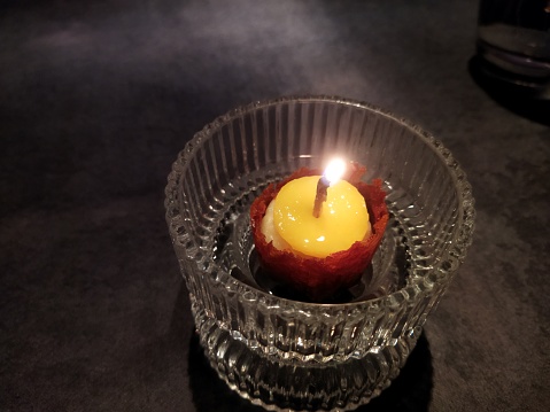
| the candle at x=319, y=228 distance from lens | 22.5 centimeters. |
| width (the wick) | 0.3 centimeters. |
| the yellow candle at x=323, y=227 physical width | 2.9 centimeters. |
| width (the candle at x=319, y=228) | 4.0 centimeters. |
| estimated 3D distance, the wick at x=320, y=195 to the yellow candle at x=323, y=227 | 0.9 centimeters. |
